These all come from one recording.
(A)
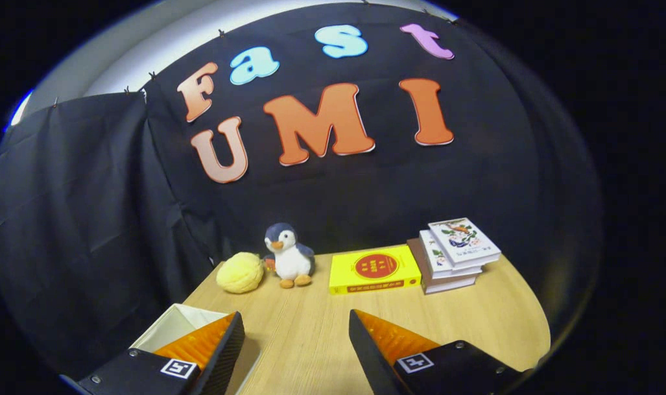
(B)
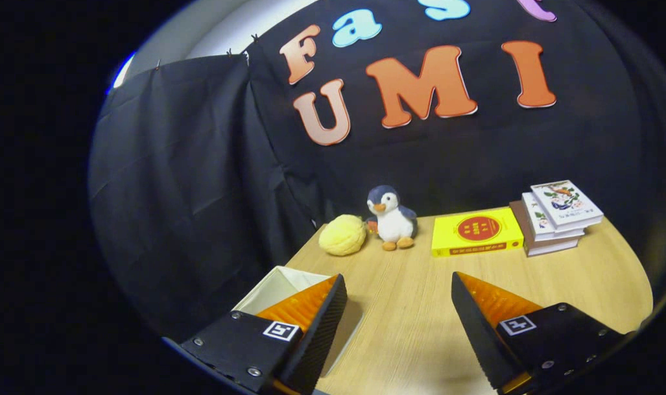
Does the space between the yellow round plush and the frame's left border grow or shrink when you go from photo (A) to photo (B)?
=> grow
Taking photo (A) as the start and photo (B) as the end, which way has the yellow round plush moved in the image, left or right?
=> right
